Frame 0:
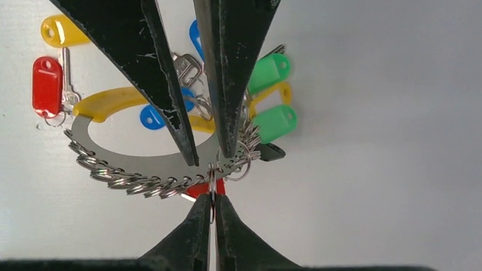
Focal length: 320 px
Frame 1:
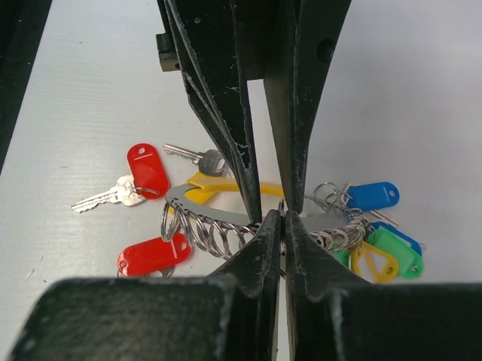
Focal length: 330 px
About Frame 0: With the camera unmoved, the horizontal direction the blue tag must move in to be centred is right.
